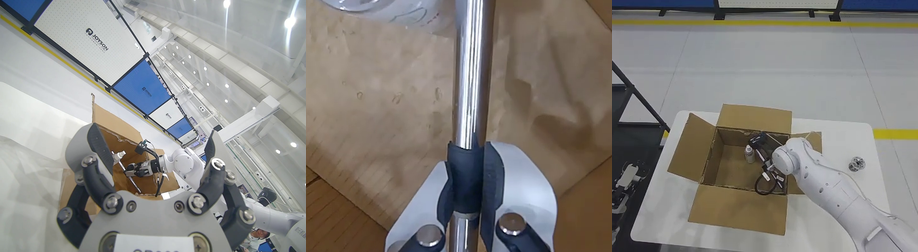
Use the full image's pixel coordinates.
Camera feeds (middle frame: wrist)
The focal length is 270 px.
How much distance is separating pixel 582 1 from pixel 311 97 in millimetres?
200

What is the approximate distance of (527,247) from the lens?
0.237 ft

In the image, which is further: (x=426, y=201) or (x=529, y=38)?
(x=529, y=38)

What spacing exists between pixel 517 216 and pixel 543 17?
0.454ft

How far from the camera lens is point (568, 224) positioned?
0.556 ft

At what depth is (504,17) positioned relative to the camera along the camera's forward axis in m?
0.176

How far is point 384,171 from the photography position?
219 millimetres

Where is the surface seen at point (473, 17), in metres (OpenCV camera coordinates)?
(0.005, -0.038, 0.097)

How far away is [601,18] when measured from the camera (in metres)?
0.165

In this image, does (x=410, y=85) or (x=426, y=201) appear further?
(x=410, y=85)

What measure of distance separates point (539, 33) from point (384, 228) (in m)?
0.198

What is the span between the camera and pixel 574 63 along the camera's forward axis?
0.579 feet

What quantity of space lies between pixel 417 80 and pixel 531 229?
143mm

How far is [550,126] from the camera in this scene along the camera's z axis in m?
0.189

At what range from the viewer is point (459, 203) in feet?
0.380

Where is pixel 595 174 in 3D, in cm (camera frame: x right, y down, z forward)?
(9.7, 3.6, 18.6)
